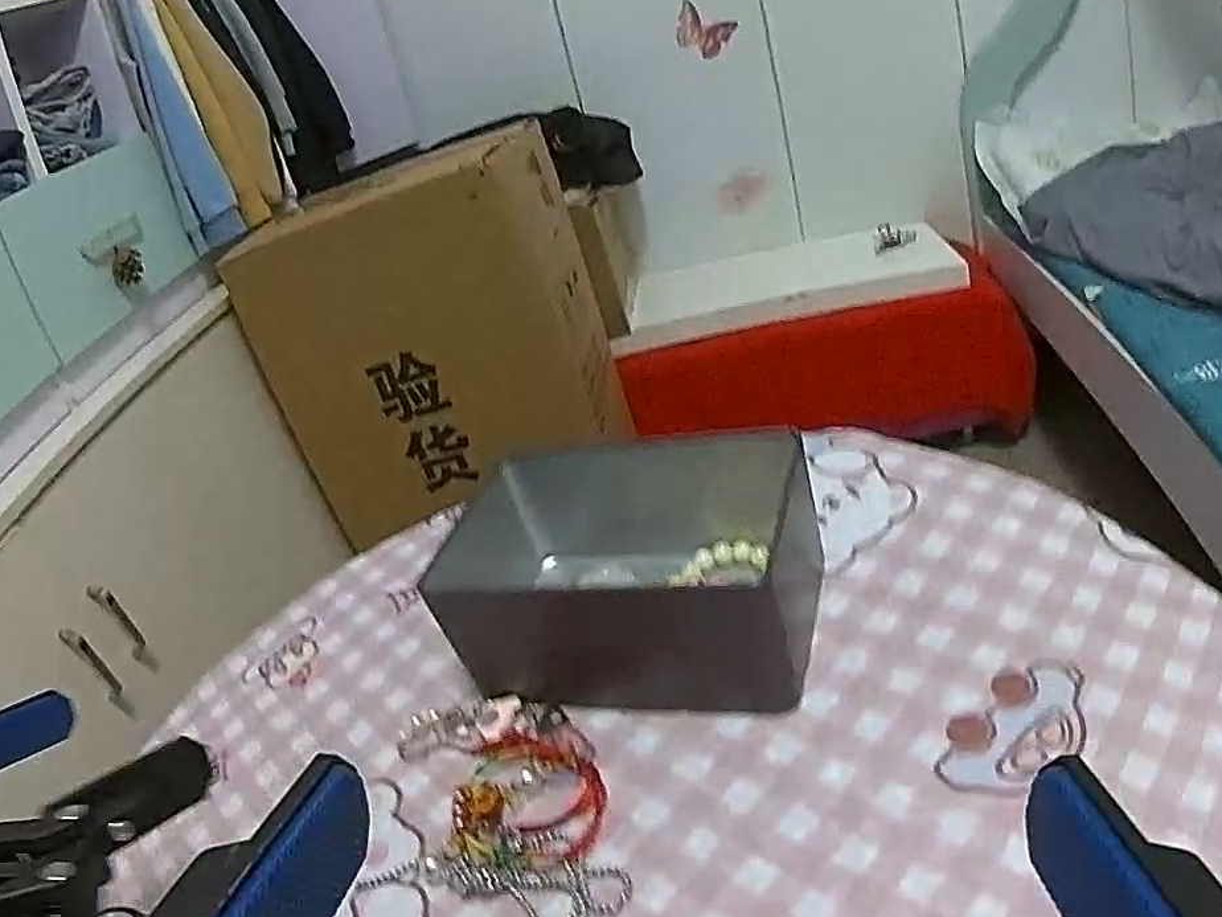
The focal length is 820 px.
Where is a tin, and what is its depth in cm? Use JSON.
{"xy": [644, 586], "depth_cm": 27.6}
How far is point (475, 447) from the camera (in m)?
1.137
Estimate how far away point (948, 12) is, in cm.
133.3
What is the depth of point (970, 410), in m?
1.497
